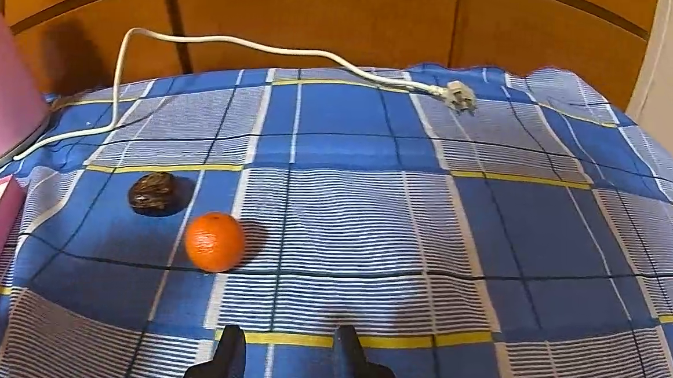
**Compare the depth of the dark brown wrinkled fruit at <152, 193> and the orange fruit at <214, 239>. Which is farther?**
dark brown wrinkled fruit

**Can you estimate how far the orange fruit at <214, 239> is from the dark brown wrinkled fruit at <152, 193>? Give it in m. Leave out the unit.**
0.085

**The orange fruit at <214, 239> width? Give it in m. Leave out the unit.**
0.039

